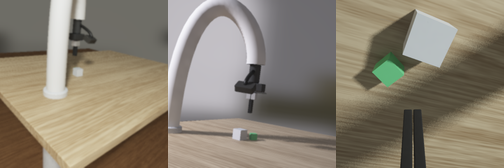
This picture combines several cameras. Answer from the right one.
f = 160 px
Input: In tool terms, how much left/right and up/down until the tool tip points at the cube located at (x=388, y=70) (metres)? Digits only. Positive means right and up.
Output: (-0.023, +0.007)
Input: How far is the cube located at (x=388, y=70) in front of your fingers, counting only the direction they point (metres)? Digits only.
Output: 0.070
